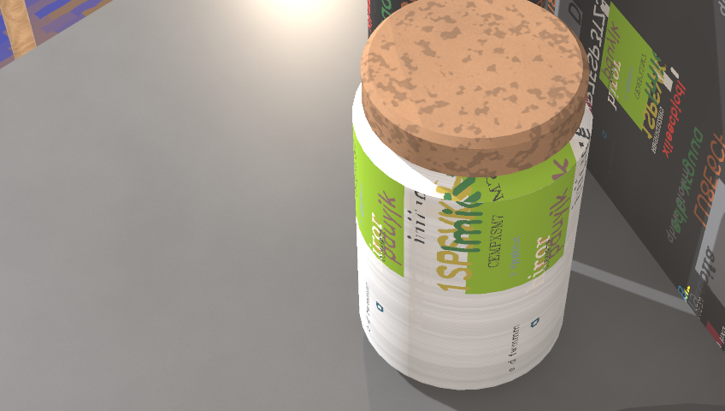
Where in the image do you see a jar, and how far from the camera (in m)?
(468, 187), 0.370 m

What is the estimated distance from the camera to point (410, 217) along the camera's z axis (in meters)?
0.38

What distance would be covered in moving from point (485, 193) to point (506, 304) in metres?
0.05

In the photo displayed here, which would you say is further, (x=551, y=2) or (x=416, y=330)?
(x=551, y=2)

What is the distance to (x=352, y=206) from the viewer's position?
499 millimetres

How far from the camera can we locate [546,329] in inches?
17.08

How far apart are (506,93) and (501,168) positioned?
20 mm

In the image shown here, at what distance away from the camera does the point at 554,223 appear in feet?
1.28

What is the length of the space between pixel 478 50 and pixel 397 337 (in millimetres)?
101

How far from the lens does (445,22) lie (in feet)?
1.27

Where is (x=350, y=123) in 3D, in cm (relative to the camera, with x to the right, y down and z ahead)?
(-0.5, -3.1, 52.6)

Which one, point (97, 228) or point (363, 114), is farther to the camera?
point (97, 228)

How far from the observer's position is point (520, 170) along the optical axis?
14.50 inches

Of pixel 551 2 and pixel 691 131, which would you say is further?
pixel 551 2

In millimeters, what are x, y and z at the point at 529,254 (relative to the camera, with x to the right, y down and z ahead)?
(48, 14, 394)

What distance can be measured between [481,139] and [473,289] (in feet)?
0.19

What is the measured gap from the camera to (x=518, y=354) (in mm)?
432

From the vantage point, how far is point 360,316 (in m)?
0.46
